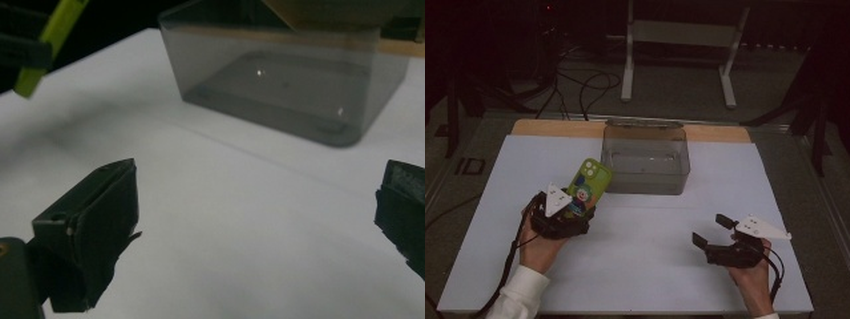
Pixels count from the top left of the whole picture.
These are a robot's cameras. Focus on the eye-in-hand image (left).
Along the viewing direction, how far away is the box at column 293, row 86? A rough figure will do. approx. 24 cm
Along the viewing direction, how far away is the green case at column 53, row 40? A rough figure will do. approx. 25 cm
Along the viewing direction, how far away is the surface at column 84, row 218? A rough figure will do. approx. 6 cm
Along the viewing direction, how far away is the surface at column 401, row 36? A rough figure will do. approx. 24 cm
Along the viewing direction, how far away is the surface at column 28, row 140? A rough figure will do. approx. 37 cm
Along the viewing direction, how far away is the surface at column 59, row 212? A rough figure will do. approx. 6 cm
